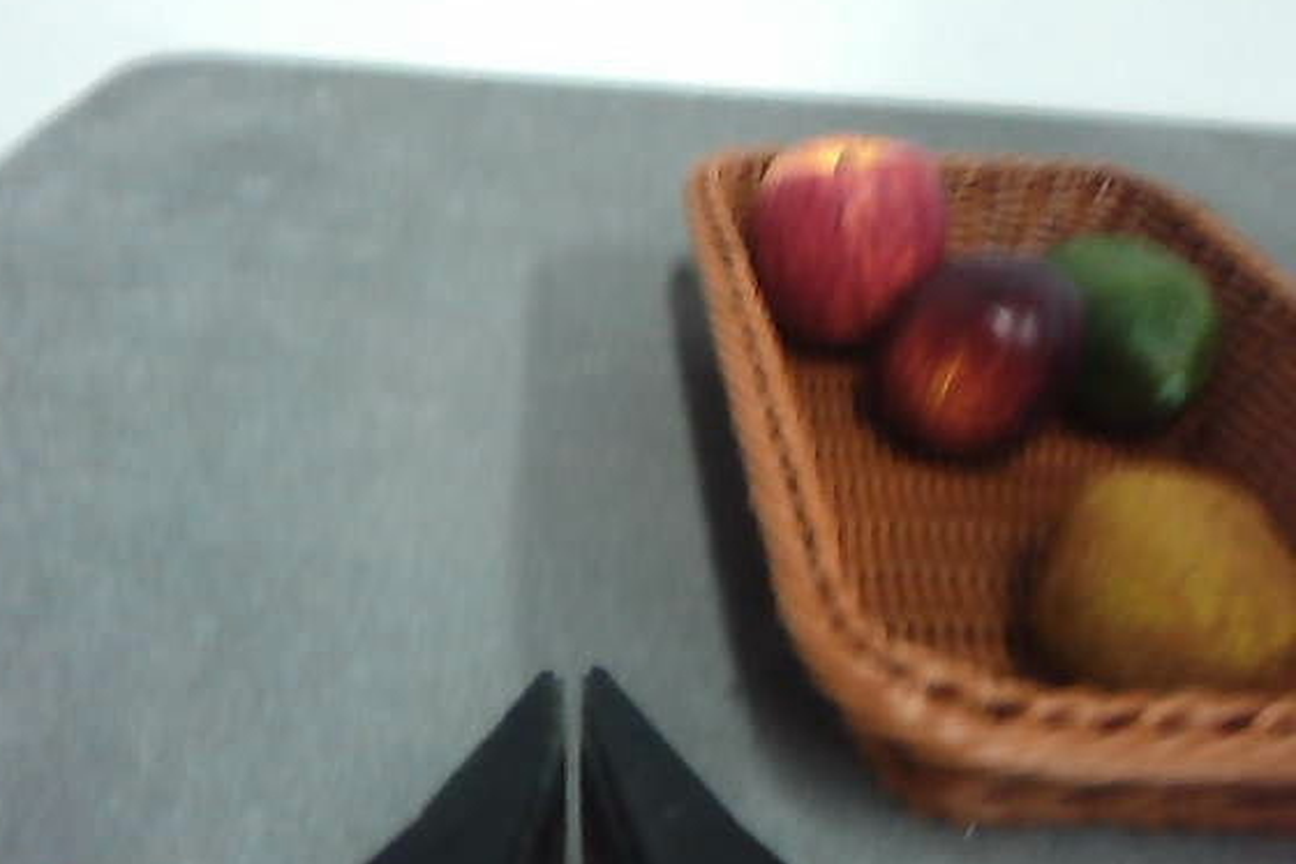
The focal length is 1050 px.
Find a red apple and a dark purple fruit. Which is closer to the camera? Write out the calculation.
Red apple: at (846, 236), depth ≈ 35.1 cm
Dark purple fruit: at (976, 352), depth ≈ 30.8 cm
Comparison: 30.8 < 35.1
Answer: dark purple fruit
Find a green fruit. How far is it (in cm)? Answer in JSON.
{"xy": [1140, 326], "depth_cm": 32.8}
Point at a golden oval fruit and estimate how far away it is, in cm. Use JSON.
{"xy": [1167, 576], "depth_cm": 23.2}
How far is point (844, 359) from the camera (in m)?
0.385
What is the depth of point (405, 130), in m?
0.595
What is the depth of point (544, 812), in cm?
9.6
